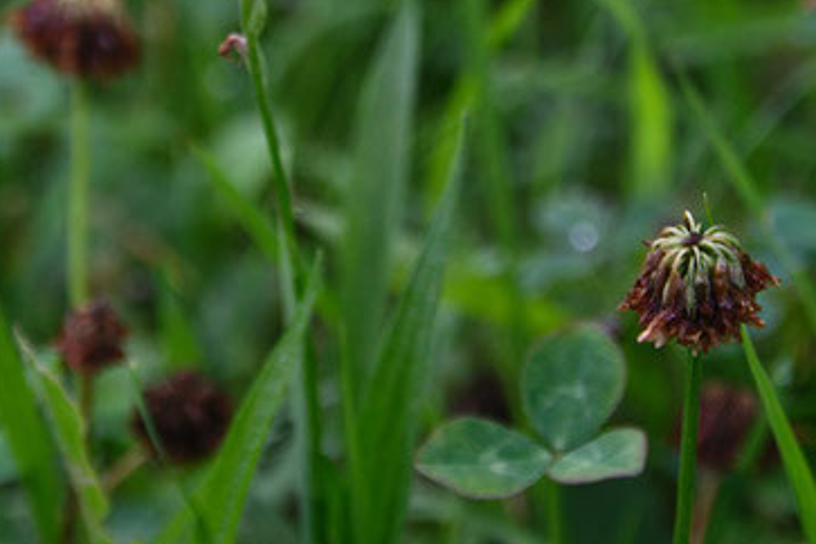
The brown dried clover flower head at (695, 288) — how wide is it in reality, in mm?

14

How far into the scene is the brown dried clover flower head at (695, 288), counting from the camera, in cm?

24.8

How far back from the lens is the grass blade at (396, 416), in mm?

284

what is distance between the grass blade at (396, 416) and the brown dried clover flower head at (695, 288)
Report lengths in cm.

4.9

